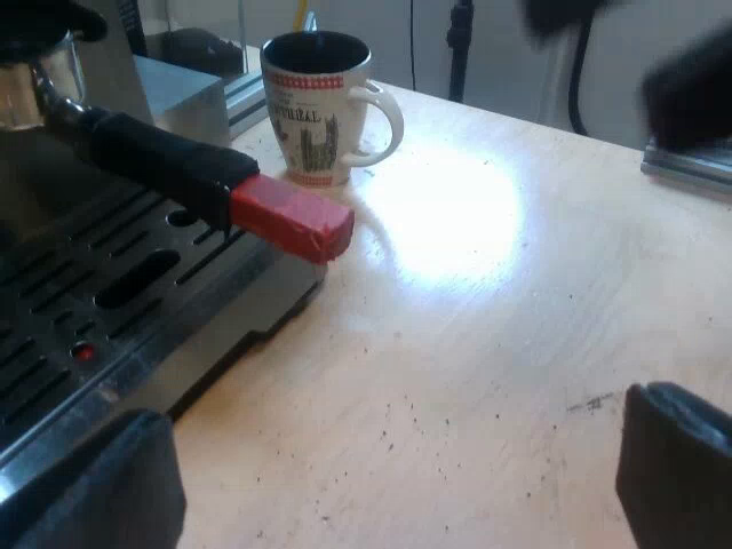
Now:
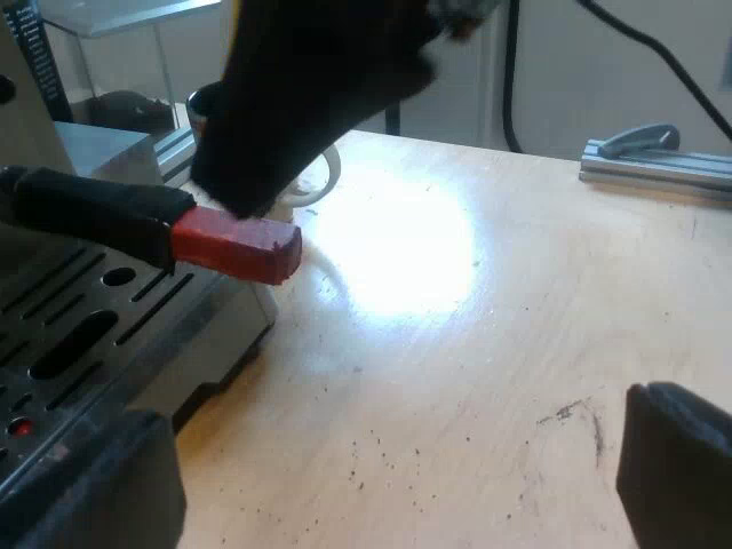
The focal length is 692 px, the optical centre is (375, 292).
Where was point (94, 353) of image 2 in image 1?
[155, 290]
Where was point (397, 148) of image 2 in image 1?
[460, 116]
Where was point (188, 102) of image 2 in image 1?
[262, 50]
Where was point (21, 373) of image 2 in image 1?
[85, 300]
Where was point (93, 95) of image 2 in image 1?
[168, 29]
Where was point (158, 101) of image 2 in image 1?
[230, 42]
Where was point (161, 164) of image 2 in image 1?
[229, 107]
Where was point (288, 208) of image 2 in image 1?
[347, 167]
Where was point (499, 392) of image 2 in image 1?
[533, 375]
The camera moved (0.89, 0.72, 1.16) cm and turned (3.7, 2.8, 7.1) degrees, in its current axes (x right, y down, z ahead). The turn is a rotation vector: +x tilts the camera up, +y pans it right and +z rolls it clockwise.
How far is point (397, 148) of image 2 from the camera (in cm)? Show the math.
Match in image 1: (460, 116)
Lens distortion: small
Corrected for the turn = (460, 116) rotated by (-3.7, -2.8, -7.1) degrees = (406, 157)
Shift in x = 406 − 397 = 9 px, too small to triangulate
Estimated depth ≈ 66.1 cm
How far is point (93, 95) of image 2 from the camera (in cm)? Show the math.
Match in image 1: (168, 29)
Lens distortion: small
Corrected for the turn = (168, 29) rotated by (-3.7, -2.8, -7.1) degrees = (107, 104)
Shift in x = 107 − 93 = 14 px
Pixels from centre = 107 − 375 = -268 px
Depth = (focal length × move right − pixels from centre × move ahead) / shift = (692 × 0.89 − (-268) × 1.16) / 14 = (615.88 − (-310.88)) / 14 = 926.76 / 14 = 66.2 cm
